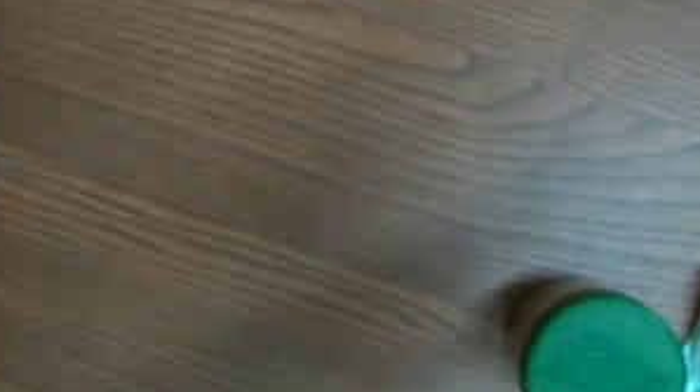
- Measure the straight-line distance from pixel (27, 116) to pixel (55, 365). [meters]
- Around 0.127 m
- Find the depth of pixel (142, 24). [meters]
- Around 0.408 m
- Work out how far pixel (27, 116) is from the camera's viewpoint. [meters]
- Around 0.413 m
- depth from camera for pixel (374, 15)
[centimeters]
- Around 39.4 cm
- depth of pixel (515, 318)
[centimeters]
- Around 37.1 cm
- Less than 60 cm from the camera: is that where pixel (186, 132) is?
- Yes
